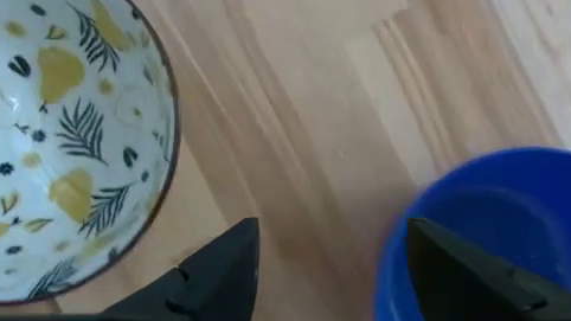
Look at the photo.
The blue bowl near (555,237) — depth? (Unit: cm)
16.6 cm
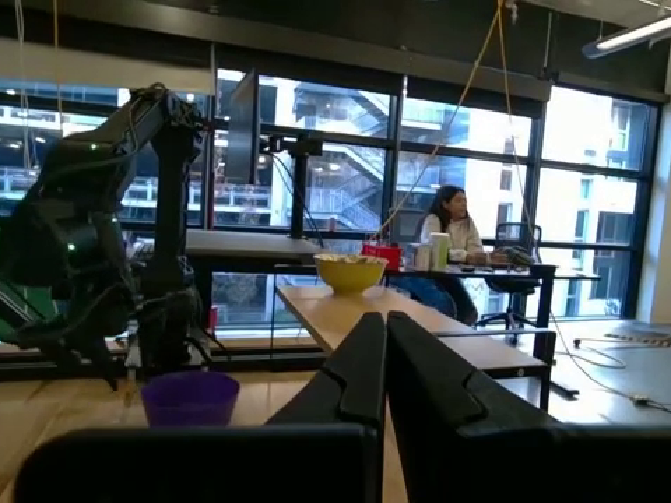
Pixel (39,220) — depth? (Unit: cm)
41.4 cm
